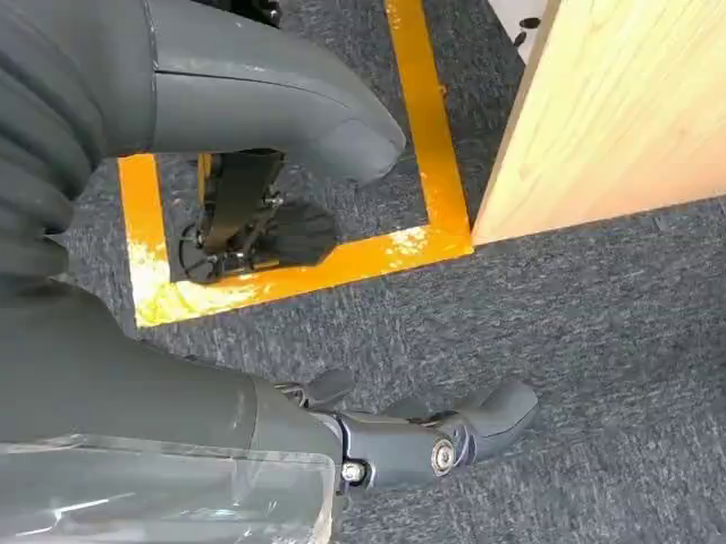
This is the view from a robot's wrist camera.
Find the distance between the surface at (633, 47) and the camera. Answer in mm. 312 mm.
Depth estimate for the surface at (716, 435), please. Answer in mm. 659 mm.
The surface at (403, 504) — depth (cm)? 68.0 cm.
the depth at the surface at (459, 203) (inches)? 30.2 in.
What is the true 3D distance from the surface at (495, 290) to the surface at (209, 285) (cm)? 43.6 cm.
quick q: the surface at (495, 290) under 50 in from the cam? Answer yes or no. Yes.
